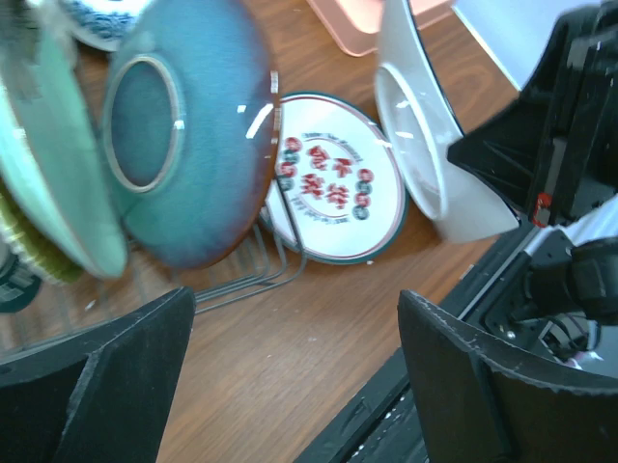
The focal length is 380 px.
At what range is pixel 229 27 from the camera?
22.9cm

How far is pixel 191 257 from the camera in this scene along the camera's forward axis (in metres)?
0.27

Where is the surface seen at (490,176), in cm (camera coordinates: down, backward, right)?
(-3.8, -24.1, 11.3)

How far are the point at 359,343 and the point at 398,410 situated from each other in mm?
80

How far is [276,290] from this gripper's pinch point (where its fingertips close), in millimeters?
241

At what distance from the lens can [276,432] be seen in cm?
35.0

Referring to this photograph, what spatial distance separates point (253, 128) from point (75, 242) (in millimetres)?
118

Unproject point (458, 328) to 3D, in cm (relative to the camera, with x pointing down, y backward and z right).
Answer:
(2.5, -10.1, 3.8)

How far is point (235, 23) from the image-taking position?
228 millimetres

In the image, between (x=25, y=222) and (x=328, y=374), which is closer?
(x=25, y=222)

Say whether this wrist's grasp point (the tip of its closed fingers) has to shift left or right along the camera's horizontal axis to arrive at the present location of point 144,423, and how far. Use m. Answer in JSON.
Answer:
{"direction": "left", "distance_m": 0.039}

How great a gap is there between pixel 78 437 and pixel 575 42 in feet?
0.70

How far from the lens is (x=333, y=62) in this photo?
48.4 centimetres

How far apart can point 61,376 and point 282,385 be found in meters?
0.32

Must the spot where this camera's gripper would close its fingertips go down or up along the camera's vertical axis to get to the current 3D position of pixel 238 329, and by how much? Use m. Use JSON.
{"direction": "down", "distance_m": 0.067}

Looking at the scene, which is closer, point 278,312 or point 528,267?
point 278,312

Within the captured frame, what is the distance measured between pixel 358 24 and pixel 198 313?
0.39 metres

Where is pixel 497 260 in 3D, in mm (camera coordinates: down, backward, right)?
(34, -488, 238)

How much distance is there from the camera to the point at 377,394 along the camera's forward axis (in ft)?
1.28

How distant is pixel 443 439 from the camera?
0.10m

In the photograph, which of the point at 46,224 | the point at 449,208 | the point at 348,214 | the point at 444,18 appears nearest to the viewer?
the point at 46,224

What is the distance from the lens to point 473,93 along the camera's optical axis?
0.56 metres

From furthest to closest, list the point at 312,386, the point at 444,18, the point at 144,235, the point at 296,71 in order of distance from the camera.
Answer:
the point at 444,18
the point at 296,71
the point at 312,386
the point at 144,235

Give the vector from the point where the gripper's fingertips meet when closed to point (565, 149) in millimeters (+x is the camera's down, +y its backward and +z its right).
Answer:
(-64, -26, 125)

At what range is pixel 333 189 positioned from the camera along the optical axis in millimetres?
432

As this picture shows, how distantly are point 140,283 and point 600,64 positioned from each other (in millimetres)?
356
